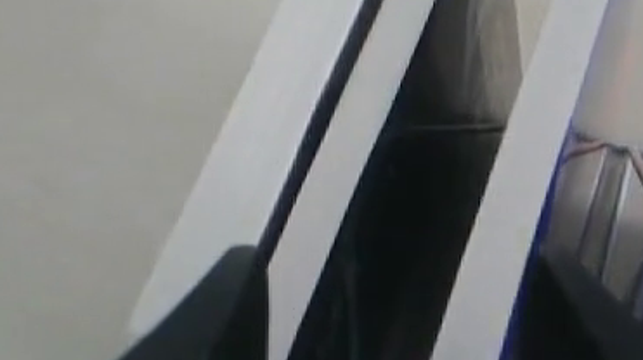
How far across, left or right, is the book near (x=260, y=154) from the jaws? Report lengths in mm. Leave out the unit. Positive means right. -26
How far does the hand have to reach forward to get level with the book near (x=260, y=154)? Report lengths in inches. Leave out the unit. 2.0
